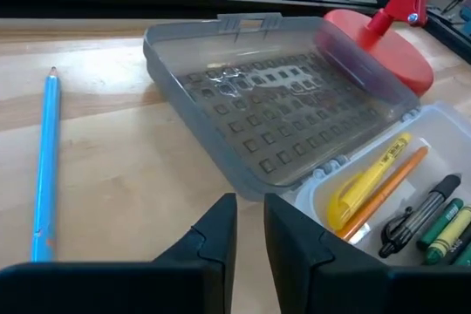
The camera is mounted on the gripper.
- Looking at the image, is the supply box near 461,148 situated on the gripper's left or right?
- Right
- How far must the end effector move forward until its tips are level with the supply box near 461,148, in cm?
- 13 cm
